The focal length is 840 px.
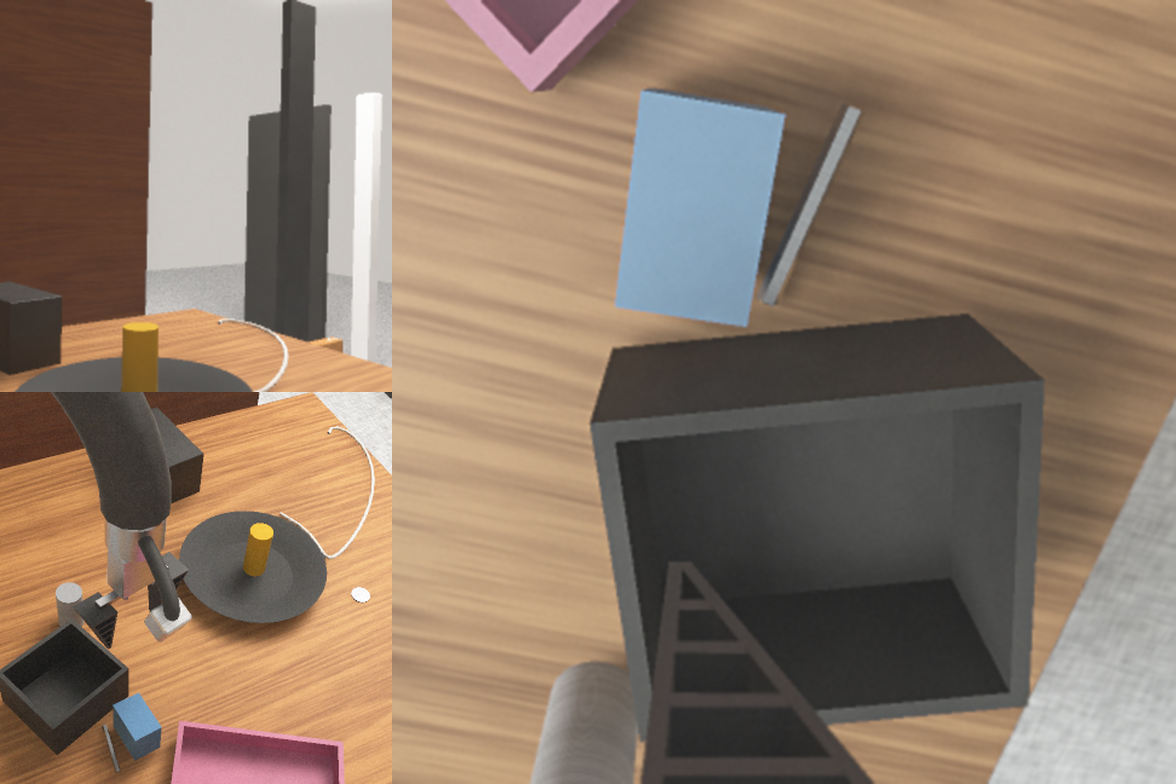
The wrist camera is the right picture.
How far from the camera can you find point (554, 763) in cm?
25.3

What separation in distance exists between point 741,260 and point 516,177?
0.260ft

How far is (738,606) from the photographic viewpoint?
28.4 centimetres

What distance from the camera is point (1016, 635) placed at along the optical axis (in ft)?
0.765

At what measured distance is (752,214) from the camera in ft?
0.651

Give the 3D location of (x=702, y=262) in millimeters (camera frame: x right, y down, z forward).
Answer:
(-20, -31, 201)

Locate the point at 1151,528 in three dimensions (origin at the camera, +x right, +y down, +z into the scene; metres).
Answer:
(0.438, 0.163, 1.049)

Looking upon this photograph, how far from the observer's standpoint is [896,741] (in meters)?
0.321

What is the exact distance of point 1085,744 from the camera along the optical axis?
1.161 meters

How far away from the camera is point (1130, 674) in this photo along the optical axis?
3.692 feet

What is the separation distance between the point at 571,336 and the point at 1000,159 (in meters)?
0.136

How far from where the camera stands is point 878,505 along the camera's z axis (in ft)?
0.921

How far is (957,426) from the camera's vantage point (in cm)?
26.8

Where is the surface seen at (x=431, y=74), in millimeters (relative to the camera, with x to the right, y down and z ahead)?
(-96, -87, 223)

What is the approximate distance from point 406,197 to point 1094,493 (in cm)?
23.7
